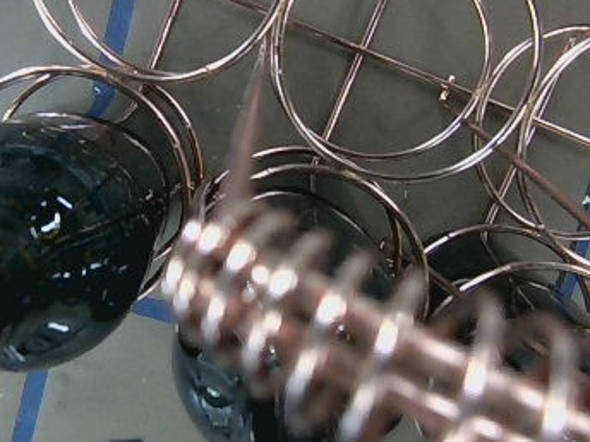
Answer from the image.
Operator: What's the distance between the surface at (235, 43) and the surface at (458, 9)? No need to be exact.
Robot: 102 millimeters
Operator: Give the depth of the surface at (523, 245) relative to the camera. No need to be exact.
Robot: 373 millimeters
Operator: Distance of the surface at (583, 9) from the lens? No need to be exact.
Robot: 360 millimeters
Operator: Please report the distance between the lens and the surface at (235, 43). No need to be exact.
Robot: 359 millimeters
